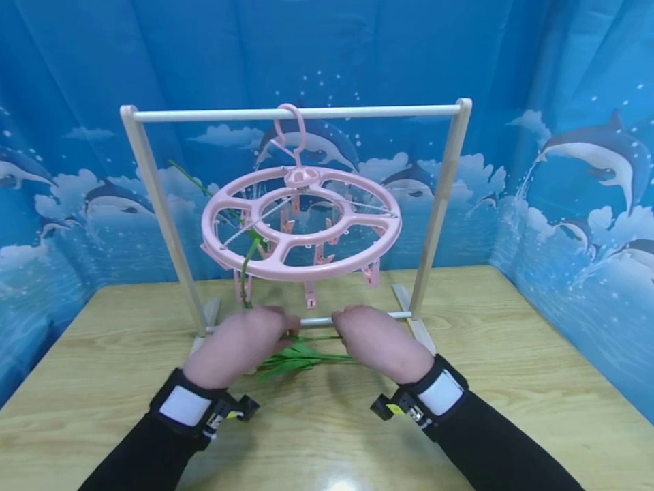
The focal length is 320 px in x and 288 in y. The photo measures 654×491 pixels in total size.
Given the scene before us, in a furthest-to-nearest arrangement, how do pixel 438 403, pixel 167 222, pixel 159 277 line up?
pixel 159 277 → pixel 167 222 → pixel 438 403

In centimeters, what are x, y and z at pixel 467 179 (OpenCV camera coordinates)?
(28.7, -14.9, 66.8)

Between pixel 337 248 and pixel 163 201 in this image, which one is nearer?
pixel 163 201

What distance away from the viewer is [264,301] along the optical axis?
72.1 centimetres

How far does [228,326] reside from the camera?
0.411 metres

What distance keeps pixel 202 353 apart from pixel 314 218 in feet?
1.285

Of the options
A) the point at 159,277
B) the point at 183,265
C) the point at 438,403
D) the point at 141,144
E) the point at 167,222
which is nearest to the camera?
the point at 438,403

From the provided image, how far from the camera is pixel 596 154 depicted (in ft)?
1.741

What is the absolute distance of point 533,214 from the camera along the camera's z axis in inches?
26.06

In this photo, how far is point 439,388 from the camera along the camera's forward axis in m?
0.364

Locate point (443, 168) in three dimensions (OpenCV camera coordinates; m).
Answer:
(0.174, -0.127, 0.486)

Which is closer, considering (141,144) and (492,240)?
(141,144)

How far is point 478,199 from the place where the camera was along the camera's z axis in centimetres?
70.8

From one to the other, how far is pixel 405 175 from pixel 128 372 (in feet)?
2.141

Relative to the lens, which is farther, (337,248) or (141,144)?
(337,248)

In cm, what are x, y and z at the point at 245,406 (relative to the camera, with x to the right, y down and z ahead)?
(-10.1, 21.9, 39.4)

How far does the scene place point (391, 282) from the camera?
79.8 centimetres

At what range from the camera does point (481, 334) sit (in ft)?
2.143

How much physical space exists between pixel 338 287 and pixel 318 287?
4.7cm

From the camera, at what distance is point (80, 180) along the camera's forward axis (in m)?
0.587

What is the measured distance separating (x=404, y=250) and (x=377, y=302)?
161 millimetres

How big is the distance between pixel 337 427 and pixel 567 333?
0.486 m

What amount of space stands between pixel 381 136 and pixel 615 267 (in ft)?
1.420
